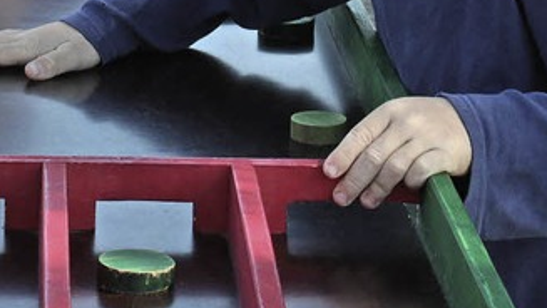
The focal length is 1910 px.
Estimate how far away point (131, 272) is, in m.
1.704
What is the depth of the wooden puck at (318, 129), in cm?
200.2
